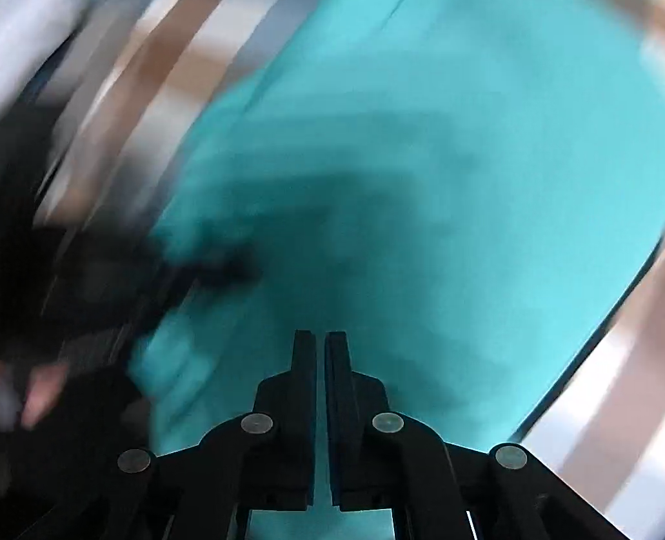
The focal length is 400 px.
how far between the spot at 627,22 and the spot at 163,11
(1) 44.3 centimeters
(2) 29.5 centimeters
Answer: 1
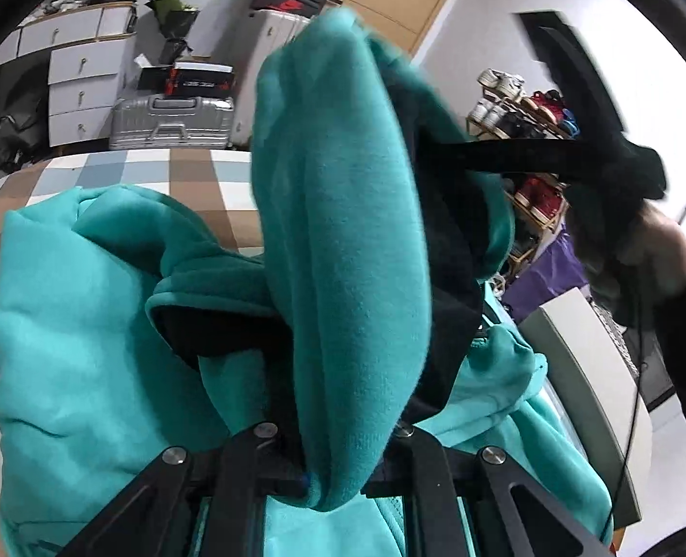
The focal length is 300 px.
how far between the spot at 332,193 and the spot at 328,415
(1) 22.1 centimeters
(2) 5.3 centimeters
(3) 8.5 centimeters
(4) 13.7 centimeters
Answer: 2
